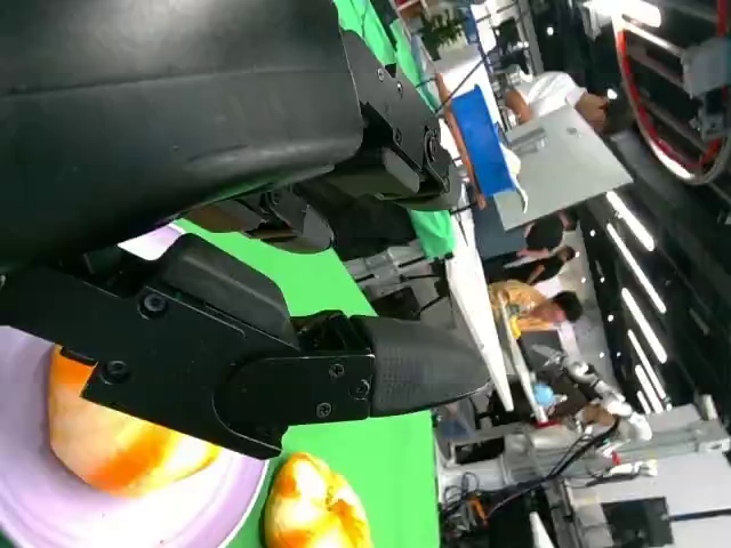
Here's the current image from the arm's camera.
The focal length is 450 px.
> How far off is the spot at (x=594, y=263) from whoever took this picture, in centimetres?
527.0 cm.
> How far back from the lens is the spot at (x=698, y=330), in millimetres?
4952 mm.
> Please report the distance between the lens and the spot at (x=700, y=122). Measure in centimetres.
421.4 cm.
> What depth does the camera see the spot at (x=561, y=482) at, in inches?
108.9 in.
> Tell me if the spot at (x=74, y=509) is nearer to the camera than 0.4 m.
Yes.
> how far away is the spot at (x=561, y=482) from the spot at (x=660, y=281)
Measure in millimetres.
3330 mm.
